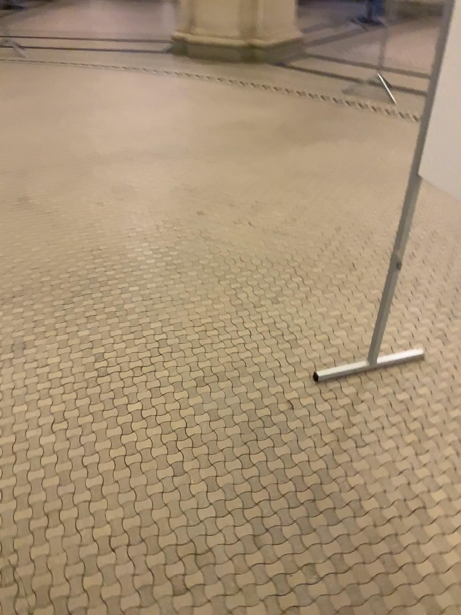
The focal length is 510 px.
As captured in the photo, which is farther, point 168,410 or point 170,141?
point 170,141

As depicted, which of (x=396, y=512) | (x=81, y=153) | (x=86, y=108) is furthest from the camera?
(x=86, y=108)

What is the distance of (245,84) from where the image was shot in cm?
488

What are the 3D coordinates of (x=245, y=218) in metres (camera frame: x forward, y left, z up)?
(2.72, -0.08, 0.44)

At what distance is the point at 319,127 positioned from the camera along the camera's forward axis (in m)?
3.90

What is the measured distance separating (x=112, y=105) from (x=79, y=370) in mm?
3211

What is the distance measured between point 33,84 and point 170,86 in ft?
4.40

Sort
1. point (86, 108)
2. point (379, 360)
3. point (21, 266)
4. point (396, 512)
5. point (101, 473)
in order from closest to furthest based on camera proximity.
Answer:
point (396, 512)
point (101, 473)
point (379, 360)
point (21, 266)
point (86, 108)

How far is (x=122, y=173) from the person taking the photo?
320 cm

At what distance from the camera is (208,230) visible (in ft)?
8.60

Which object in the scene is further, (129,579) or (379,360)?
(379,360)

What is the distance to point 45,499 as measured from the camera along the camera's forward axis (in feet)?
4.66

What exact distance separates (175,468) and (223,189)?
1897 millimetres

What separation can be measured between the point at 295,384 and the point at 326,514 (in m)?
0.48

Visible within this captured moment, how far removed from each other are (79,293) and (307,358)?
1.02m

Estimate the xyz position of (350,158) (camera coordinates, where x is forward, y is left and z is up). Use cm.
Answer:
(339, -81, 95)

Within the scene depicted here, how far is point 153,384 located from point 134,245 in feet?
3.14

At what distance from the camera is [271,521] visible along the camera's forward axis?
136 cm

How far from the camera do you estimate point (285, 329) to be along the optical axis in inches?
78.5

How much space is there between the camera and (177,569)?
1.26 m

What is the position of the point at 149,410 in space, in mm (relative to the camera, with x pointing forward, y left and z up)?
(1670, 264, -360)

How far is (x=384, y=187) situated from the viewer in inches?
119

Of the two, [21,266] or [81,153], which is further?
[81,153]
